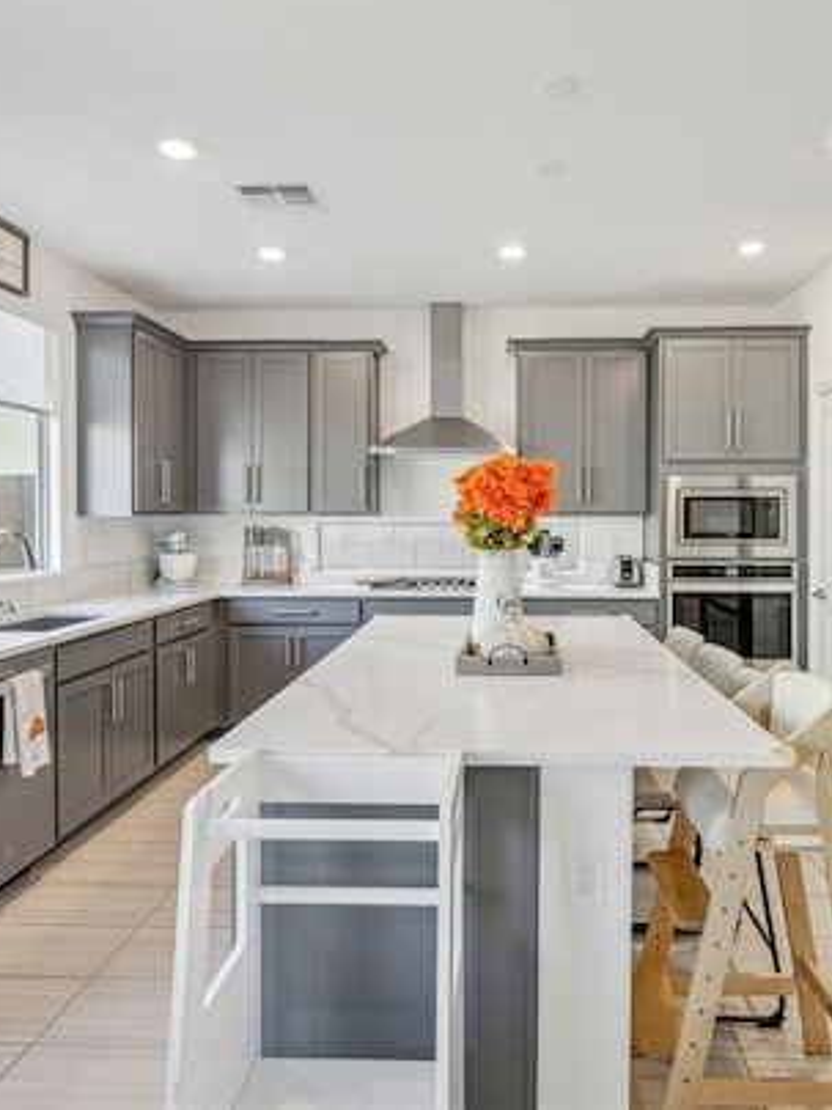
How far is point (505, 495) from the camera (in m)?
2.31
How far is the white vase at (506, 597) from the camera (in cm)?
244.1
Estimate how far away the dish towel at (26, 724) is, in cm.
289.5
